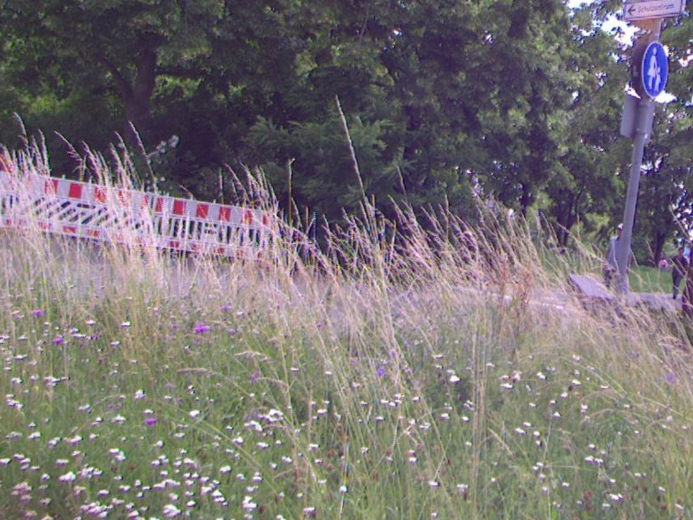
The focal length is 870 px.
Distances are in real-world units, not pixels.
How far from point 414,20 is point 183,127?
6.83 meters

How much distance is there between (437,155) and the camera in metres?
20.5

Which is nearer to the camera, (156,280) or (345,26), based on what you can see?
(156,280)

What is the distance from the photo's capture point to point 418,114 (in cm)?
1811

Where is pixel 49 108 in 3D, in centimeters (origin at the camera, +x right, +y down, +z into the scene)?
(-742, -378, 2424)

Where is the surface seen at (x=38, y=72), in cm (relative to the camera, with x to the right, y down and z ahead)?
(-703, -423, 2211)

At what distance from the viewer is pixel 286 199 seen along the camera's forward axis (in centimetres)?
2063

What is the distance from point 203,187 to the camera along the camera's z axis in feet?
58.0

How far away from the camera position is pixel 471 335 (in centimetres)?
550

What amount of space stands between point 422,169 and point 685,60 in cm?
728

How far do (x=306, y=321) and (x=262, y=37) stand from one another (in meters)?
12.7

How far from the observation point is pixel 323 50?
22169 mm

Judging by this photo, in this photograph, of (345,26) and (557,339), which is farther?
(345,26)

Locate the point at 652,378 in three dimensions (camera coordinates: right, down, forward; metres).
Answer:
(1.90, 0.72, 5.23)

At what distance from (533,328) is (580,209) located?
142 ft

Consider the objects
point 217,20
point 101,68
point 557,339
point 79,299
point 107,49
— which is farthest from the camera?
point 101,68

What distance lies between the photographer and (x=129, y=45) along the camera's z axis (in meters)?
21.2

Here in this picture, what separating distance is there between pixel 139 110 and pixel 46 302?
582 inches

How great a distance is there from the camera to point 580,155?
126ft

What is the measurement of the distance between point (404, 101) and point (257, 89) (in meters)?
2.96

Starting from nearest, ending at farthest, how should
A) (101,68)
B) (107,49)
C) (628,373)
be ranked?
1. (628,373)
2. (107,49)
3. (101,68)

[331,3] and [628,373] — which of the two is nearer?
[628,373]

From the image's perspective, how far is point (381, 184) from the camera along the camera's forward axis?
1708cm
